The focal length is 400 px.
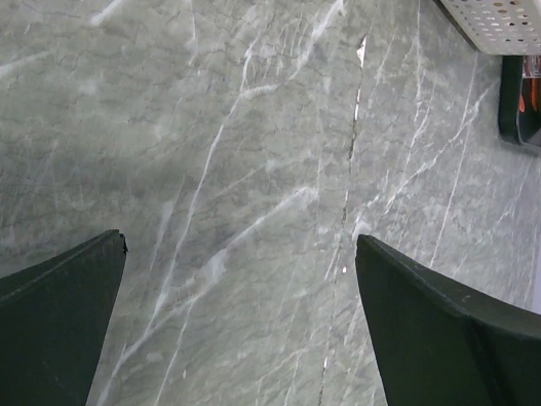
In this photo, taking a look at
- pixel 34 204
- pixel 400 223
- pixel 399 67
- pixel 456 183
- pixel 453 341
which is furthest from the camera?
pixel 456 183

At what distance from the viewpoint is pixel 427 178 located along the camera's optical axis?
389 mm

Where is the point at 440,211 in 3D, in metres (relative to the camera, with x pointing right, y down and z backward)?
(0.174, 0.008, -0.416)

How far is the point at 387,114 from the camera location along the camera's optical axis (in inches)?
12.91

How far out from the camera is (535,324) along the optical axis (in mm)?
71

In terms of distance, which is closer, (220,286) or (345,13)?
(220,286)

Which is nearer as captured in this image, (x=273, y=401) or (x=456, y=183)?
(x=273, y=401)

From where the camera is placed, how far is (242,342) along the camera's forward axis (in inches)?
9.43

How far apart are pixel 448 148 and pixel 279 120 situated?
9.67 inches

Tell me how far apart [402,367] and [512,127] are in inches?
19.40

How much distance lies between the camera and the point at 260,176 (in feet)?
0.78

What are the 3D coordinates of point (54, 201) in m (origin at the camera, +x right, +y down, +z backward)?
(-0.087, 0.000, -0.158)

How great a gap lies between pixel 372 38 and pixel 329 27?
0.172 ft

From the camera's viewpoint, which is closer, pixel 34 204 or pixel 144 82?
pixel 34 204

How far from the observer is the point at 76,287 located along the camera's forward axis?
10.9 centimetres

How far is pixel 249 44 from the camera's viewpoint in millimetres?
221

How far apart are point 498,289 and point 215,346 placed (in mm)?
500

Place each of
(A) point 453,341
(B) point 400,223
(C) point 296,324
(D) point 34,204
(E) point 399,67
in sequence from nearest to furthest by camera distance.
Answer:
(A) point 453,341 < (D) point 34,204 < (C) point 296,324 < (E) point 399,67 < (B) point 400,223

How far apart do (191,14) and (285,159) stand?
0.325 feet

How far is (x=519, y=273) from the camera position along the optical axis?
647 millimetres

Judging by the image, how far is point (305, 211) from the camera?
26.8 centimetres

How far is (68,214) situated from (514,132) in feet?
1.70

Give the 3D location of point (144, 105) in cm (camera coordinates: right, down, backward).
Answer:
(-5.8, -4.5, -18.1)
